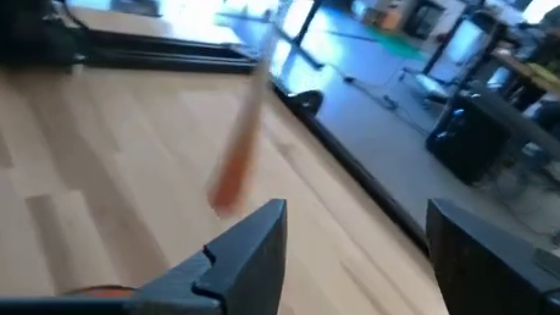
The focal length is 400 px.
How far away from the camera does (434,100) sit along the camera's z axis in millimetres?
3968

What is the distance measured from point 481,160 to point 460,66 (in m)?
1.826

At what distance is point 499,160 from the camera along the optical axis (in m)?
2.927

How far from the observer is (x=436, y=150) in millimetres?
3071

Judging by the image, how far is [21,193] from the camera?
388 mm

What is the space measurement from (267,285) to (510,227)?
304.9 cm

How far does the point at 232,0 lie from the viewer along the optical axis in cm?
352.8

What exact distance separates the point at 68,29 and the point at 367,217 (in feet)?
1.550

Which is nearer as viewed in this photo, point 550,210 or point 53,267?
point 53,267

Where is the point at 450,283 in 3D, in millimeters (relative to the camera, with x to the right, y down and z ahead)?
(39, 29, 87)

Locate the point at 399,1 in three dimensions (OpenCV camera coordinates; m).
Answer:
(1.523, -1.981, 4.869)

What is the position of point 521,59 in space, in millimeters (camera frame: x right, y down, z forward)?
(1924, -783, 2947)

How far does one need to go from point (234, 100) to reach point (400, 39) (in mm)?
4994

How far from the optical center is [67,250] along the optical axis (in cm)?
36.1

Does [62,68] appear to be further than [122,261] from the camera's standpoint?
Yes

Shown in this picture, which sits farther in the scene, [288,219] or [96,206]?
[288,219]

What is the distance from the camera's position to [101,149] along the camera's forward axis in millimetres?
468

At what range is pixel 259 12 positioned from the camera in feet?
12.104

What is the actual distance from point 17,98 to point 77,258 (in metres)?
0.229

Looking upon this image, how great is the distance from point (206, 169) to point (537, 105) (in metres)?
3.473

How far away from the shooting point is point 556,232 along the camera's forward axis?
2.769 meters

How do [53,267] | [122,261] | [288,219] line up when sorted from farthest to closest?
[288,219] > [122,261] > [53,267]

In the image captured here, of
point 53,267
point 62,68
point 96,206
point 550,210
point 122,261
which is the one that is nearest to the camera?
point 53,267
